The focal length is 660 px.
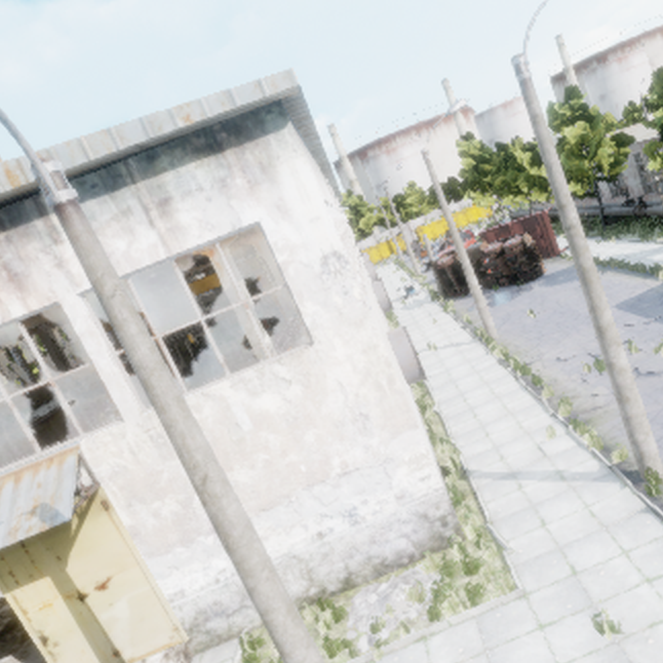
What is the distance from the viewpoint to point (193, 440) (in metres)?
7.30

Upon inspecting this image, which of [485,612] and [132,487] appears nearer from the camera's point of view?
[485,612]

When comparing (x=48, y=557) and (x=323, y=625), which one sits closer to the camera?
(x=323, y=625)

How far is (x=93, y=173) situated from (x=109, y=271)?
6.85 metres

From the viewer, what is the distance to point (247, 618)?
14635mm

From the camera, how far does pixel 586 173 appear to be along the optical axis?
42.0m

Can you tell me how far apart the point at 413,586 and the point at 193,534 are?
4770 millimetres

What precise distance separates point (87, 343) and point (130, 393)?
4.05 ft

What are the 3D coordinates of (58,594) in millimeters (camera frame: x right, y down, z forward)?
(-5585, 5565, 14624)

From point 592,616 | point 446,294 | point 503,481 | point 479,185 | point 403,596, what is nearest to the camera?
point 592,616

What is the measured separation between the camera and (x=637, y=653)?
29.5 feet

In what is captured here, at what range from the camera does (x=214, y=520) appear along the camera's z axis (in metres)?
7.42

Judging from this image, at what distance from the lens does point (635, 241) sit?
37.4 m

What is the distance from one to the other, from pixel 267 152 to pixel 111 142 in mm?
2664

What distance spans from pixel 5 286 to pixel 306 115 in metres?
7.16

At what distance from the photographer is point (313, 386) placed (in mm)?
13724

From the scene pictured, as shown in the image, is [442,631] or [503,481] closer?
[442,631]

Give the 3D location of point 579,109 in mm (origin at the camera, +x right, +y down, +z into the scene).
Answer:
(16418, -14488, 41804)

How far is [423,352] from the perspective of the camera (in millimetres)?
33081

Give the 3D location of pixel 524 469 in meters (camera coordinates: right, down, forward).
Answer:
(5.01, 3.56, 16.19)

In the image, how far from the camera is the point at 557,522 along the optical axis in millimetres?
13221

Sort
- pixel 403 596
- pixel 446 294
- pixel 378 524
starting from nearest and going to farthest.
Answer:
pixel 403 596, pixel 378 524, pixel 446 294

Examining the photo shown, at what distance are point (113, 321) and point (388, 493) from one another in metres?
8.54
